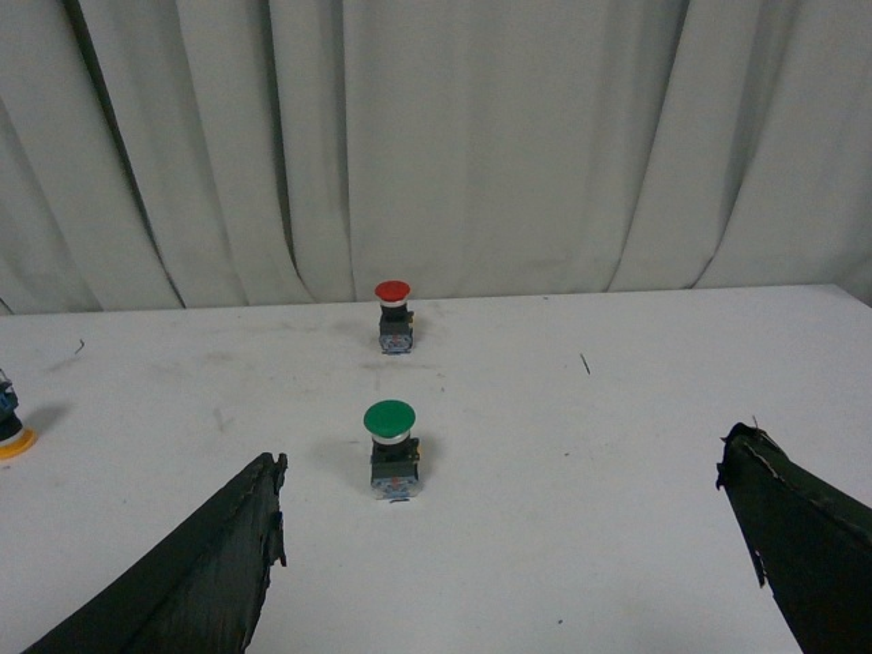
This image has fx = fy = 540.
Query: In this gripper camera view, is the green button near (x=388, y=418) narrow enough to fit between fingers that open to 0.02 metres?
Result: no
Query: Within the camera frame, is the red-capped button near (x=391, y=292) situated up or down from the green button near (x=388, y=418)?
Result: up
